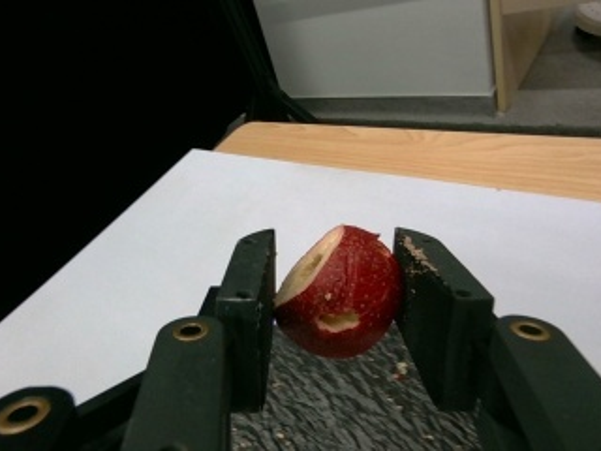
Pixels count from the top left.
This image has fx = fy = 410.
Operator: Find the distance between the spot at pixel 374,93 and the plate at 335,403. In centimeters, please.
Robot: Best guess: 146.6 cm.
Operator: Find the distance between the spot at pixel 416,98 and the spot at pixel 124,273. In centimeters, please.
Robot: Best guess: 132.1 cm.
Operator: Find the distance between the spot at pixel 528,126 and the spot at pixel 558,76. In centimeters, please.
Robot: Best guess: 28.8 cm.
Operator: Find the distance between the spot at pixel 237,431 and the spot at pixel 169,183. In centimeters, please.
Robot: Best guess: 36.0 cm.
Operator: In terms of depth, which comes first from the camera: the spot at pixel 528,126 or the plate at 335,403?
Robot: The plate at 335,403 is nearer the lens.
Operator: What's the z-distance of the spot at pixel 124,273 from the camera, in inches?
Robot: Maybe 16.4 in.
